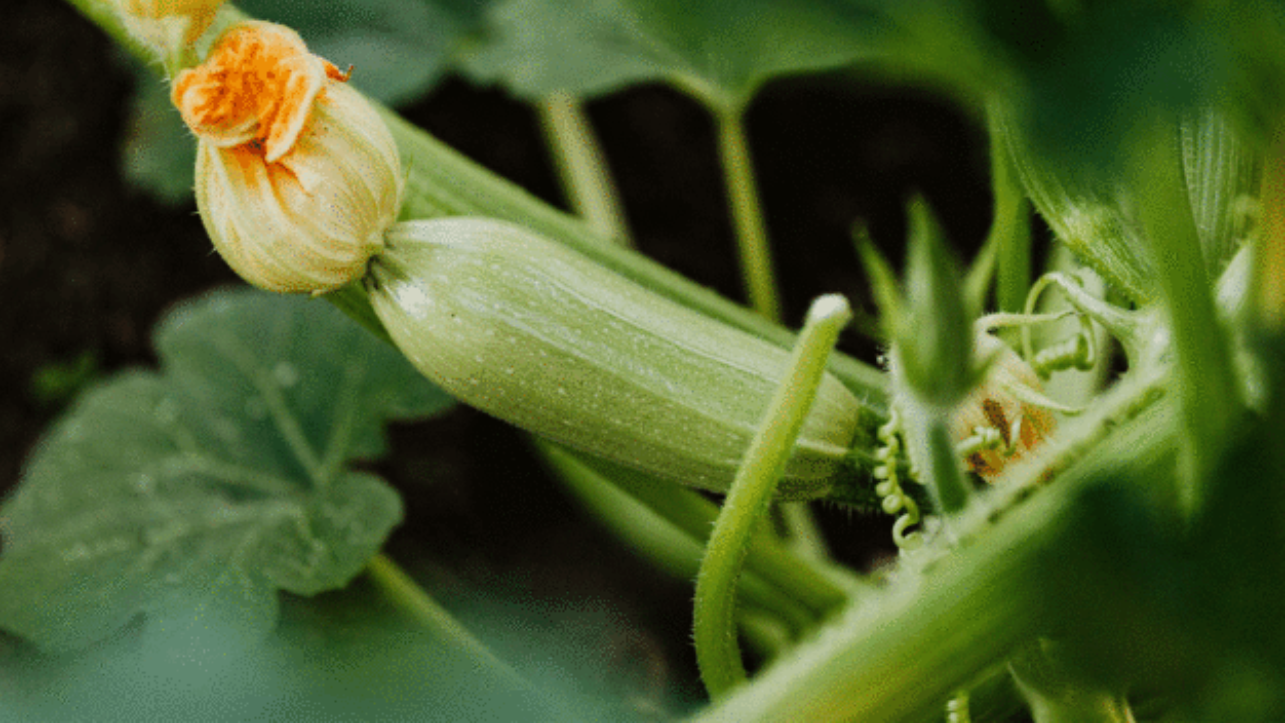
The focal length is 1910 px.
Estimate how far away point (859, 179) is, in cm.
76.9
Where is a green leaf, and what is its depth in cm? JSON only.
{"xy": [208, 479], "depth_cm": 62.3}
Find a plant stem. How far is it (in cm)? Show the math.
Position in the image: (758, 493)
Opposite edges: (705, 682), (828, 296)
Span in pixels = √((828 - 705)² + (682 - 296)²) = 405 px
Real span ≈ 9.8 cm
Distance = focal length · real span / span in pixels = 1910 · 9.8 / 405 = 46.2 cm
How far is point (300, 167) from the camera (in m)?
0.46
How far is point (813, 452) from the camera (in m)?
0.48
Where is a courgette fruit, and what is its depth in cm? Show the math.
Position in the image: (596, 354)
Opposite edges: (370, 263), (867, 485)
Span in pixels = √((867 - 370)² + (485 - 263)²) = 544 px
Real span ≈ 13.9 cm
Distance = focal length · real span / span in pixels = 1910 · 13.9 / 544 = 48.8 cm
